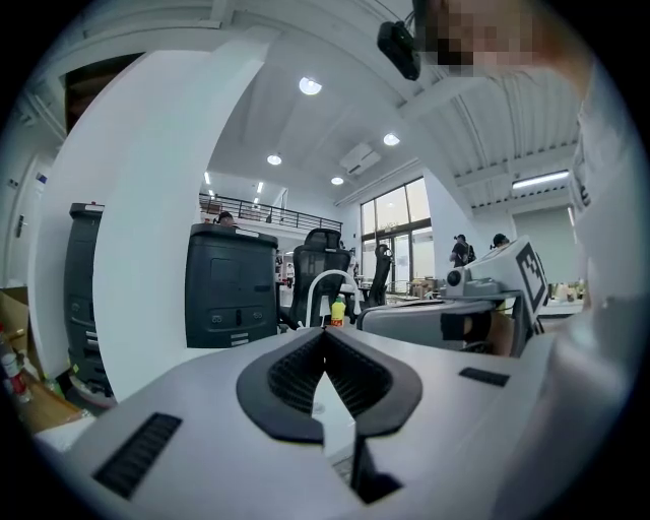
Is the railed mezzanine located at (255, 212) set back farther from the camera than point (195, 225)? Yes or no?
Answer:
Yes
Estimate the camera's range to point (379, 116). Reply in plain English.
Answer:
1.28 m, roughly.
I need to know which is nearer the camera, point (248, 212) or point (237, 149). Reply in plain English.
Answer:
That's point (237, 149).
How far off is point (242, 307) from whoever took this picture? Reply in plain English.
Answer:
It's 0.75 m away.
Depth to point (361, 264), please. Reply in plain English.
Answer:
Estimated at 6.86 m.
